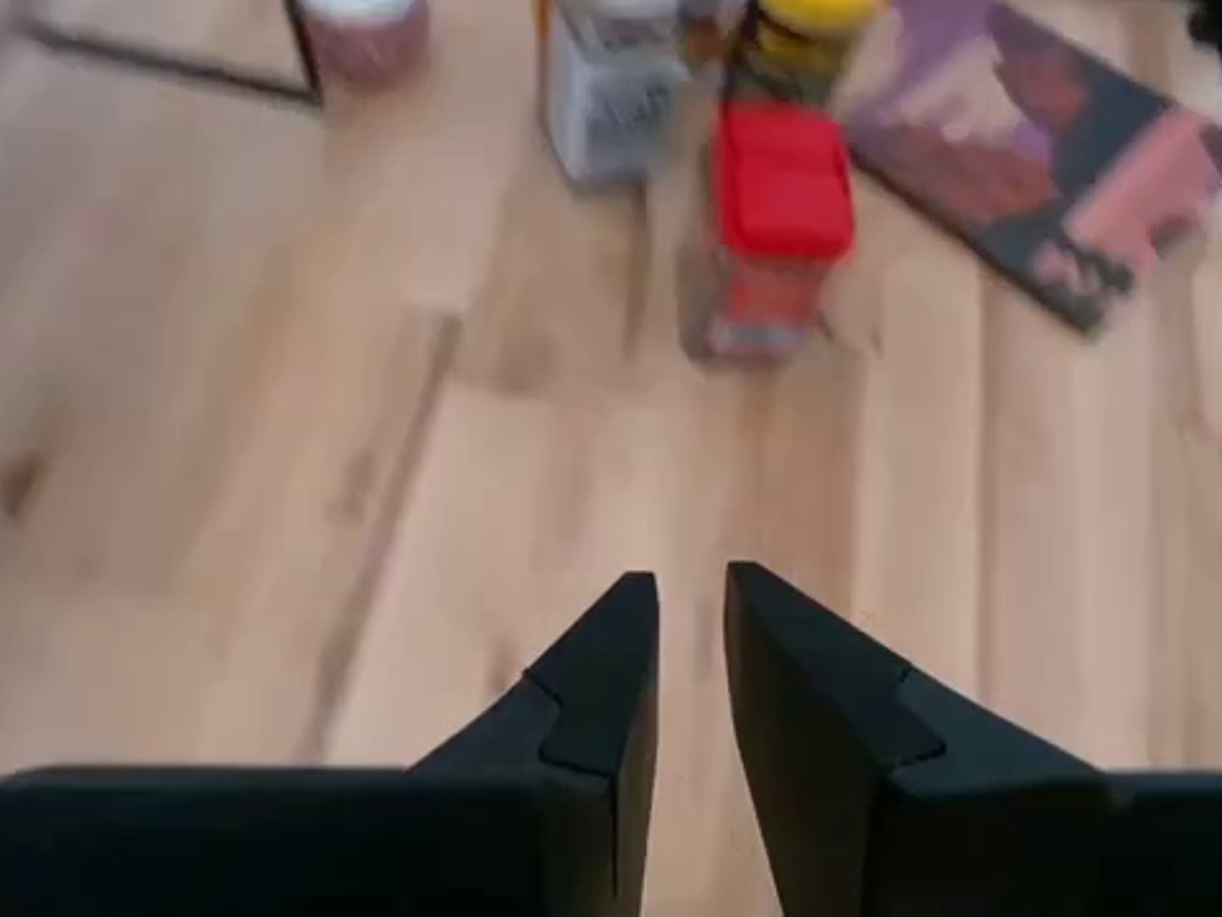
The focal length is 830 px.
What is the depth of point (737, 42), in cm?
32.8
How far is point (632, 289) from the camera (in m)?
0.359
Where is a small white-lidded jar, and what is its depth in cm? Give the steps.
Pixel: (383, 49)
Endpoints: (311, 44), (426, 44)
Apparent size = 426 − 311 = 115 px
True size ≈ 5.2 cm
Distance = focal length × true size ÷ apparent size = 830 × 5.2 ÷ 115 = 37.5 cm
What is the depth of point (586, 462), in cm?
32.5
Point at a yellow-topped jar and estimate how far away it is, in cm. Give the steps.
Pixel: (813, 42)
Endpoints: (736, 41), (850, 54)
Apparent size = √((850 − 736)² + (54 − 41)²) = 115 px
True size ≈ 4.4 cm
Distance = focal length × true size ÷ apparent size = 830 × 4.4 ÷ 115 = 31.8 cm
